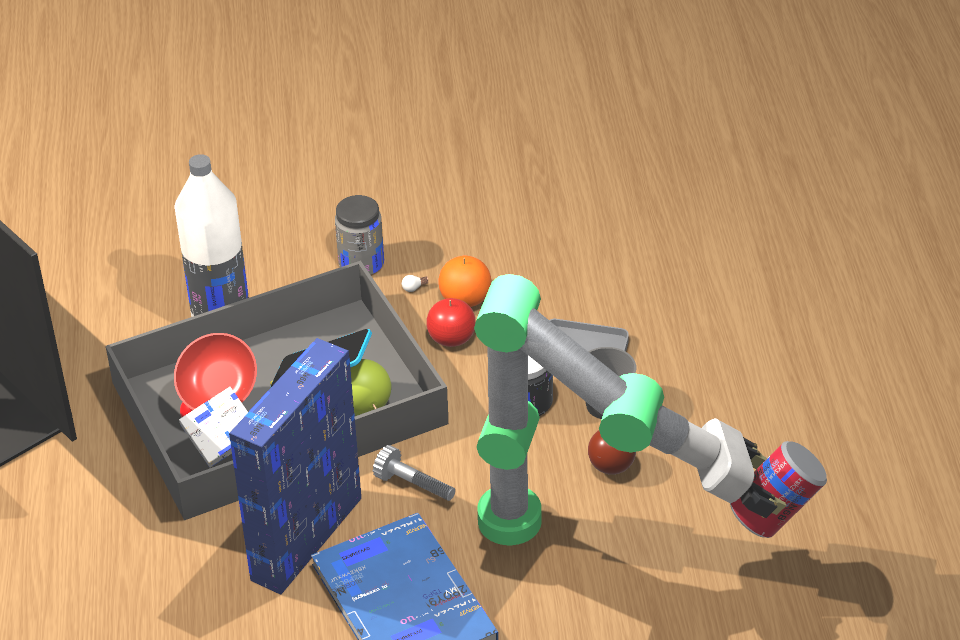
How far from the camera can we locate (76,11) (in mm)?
3798

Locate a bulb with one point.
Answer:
(413, 282)

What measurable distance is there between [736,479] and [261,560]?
0.63 metres

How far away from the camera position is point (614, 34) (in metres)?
3.71

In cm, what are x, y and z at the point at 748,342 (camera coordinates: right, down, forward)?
(39.6, 3.3, 314.2)

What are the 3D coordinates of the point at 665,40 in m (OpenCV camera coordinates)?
(0.322, -0.485, 3.698)

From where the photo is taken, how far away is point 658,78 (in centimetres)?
361.9

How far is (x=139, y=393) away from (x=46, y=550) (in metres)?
0.31

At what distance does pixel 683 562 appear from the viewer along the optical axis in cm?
283.6

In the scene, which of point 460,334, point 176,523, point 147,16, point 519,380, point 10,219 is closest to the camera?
point 519,380

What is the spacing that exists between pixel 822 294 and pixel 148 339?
1007 mm

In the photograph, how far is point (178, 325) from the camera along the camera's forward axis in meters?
3.09

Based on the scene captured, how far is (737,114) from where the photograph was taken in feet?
11.62

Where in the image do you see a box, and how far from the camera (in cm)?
(214, 425), 294.0 cm

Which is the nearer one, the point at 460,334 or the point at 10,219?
the point at 460,334

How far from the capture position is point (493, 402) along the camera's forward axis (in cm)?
271.1

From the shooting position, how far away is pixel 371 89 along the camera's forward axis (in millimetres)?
3612

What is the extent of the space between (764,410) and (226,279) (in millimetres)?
796

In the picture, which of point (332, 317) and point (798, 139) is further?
point (798, 139)
